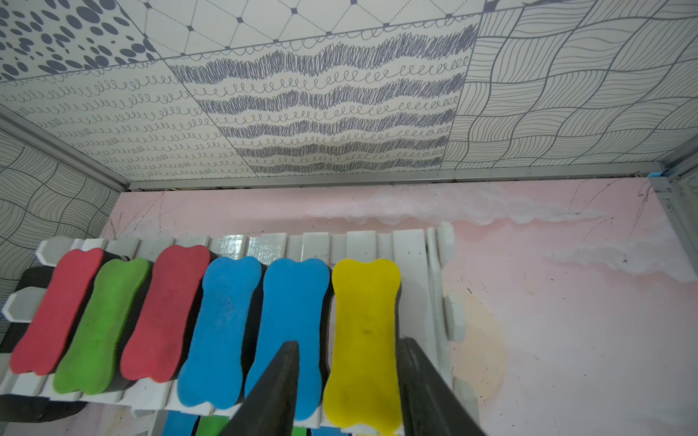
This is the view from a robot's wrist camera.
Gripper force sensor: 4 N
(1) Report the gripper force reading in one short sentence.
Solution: The gripper force reading is 4 N.
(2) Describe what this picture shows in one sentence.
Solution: A row of red, green, blue and yellow objects with wavy-edged tops sits on a white slatted rack on a pale pink surface, with black-and-white patterned panels behind it and dark gripper fingers at the bottom.
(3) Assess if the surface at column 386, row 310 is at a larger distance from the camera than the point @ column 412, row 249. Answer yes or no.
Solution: no
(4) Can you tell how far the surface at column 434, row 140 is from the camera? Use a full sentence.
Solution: The depth at the surface at column 434, row 140 is 17.1 inches.
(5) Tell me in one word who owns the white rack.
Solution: Unknown
